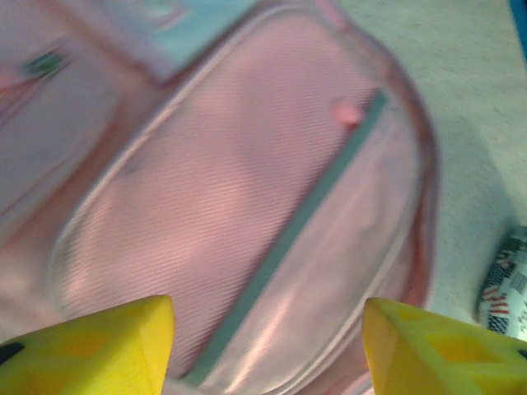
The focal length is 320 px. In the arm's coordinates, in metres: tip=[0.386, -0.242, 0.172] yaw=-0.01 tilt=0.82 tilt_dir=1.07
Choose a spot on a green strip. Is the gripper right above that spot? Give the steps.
Green strip: at (211, 354)
Where the gripper would land: (200, 295)
Offset right in the picture ≈ 0.005 m
Offset up in the picture ≈ -0.027 m
Picture right, in the arm's axes = (cos(yaw), sin(yaw)) = (cos(-0.01), sin(-0.01)) = (1.000, -0.010)
Picture up, in the arm's axes = (-sin(yaw), cos(yaw)) = (0.010, 1.000)
Move = offset right * picture right + offset up * picture up = 0.005 * (1.000, -0.010) + (-0.027) * (0.010, 1.000) = (0.005, -0.027) m
New position = tip + move = (0.386, -0.242) + (0.005, -0.027) = (0.391, -0.269) m
Distance to move = sqrt(0.005^2 + (-0.027)^2) = 0.027 m
Lined up (within 0.02 m)? 0.027 >= 0.02, so no
